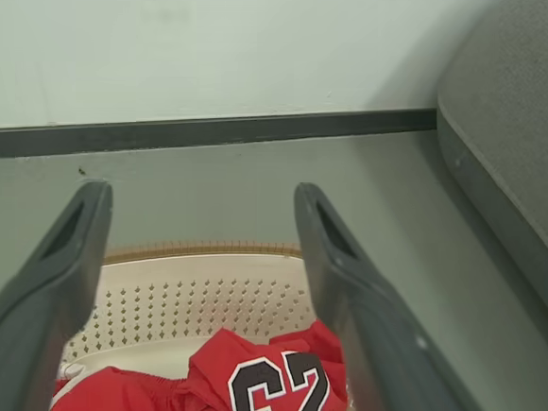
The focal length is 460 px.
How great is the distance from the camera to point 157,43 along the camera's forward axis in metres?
0.513

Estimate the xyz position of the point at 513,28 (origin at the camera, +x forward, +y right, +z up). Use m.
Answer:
(0.558, 0.276, 0.206)

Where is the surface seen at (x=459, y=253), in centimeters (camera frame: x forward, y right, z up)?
(66.3, 24.8, -6.4)

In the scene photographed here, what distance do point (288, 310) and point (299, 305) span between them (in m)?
0.015

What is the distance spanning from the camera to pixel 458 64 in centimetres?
63.3

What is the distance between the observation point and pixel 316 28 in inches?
22.62

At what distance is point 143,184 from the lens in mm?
595

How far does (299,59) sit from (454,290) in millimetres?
356

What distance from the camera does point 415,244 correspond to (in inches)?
25.74

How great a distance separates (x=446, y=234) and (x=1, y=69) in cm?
61.5

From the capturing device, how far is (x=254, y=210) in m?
0.619

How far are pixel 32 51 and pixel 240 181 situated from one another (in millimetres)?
315

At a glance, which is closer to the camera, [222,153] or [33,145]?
[33,145]

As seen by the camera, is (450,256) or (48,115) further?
(450,256)

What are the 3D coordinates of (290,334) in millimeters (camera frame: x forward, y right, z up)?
(448, 15, -122)

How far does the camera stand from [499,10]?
580mm

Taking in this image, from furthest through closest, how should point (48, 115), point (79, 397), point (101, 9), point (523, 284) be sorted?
point (523, 284)
point (48, 115)
point (101, 9)
point (79, 397)

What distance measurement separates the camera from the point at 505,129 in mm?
573

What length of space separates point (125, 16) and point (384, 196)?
433 millimetres

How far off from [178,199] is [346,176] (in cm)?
25.6

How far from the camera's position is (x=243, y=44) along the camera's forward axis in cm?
55.6

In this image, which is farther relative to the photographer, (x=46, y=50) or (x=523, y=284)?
(x=523, y=284)

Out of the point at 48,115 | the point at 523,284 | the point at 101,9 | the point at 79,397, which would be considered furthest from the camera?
the point at 523,284
